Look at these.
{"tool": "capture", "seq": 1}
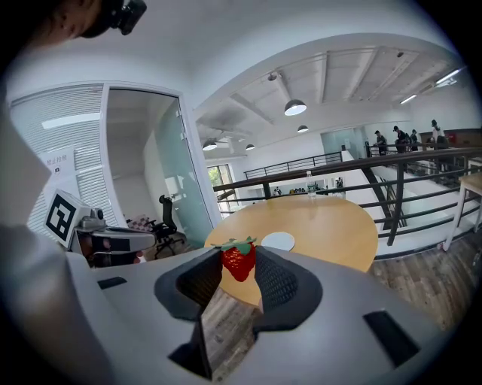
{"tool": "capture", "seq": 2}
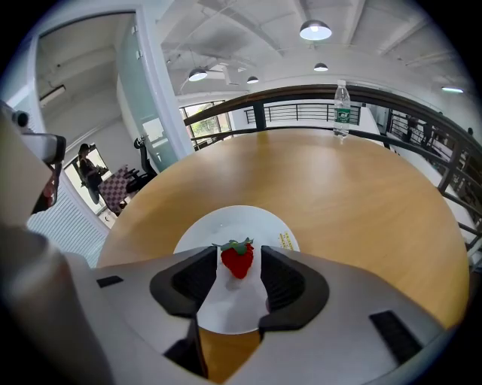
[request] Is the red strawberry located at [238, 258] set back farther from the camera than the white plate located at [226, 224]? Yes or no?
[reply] no
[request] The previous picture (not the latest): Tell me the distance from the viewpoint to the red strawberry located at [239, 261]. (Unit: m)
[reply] 0.10 meters
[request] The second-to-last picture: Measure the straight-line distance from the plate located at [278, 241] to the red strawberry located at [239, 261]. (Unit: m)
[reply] 0.46 meters
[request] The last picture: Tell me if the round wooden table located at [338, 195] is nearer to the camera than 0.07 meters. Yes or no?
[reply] no
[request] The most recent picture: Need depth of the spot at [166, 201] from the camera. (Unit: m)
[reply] 0.25 meters
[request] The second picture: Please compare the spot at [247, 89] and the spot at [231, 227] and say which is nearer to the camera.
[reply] the spot at [231, 227]
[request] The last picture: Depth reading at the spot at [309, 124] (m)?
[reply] 4.27 meters
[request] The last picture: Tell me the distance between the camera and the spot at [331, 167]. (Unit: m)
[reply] 0.21 meters
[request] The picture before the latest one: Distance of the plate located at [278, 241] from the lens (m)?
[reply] 0.49 meters
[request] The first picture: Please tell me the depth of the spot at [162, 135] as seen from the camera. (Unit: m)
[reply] 1.66 meters
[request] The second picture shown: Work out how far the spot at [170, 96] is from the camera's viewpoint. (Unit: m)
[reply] 0.74 meters
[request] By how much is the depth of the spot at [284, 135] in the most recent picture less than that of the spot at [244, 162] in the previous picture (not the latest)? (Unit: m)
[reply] 7.29 meters
